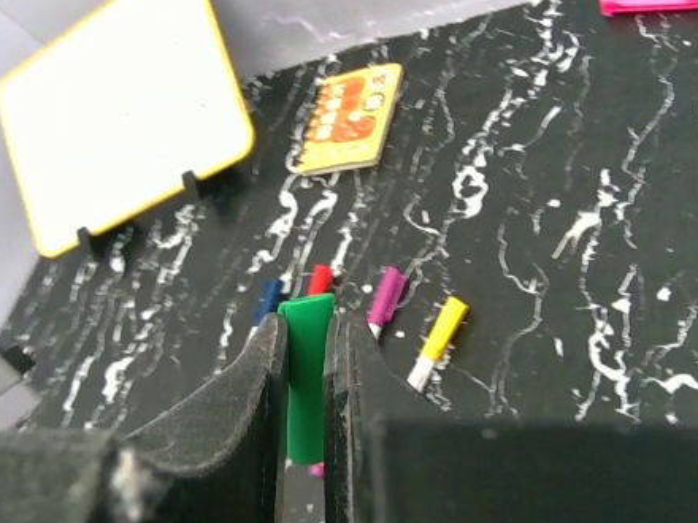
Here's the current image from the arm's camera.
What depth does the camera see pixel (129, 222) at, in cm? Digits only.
66.9

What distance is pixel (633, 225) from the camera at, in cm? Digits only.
34.7

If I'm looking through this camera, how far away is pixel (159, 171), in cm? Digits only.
60.0

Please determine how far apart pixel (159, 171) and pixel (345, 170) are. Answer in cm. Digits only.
20.1

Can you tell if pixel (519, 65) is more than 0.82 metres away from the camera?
no

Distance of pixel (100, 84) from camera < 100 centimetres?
yes

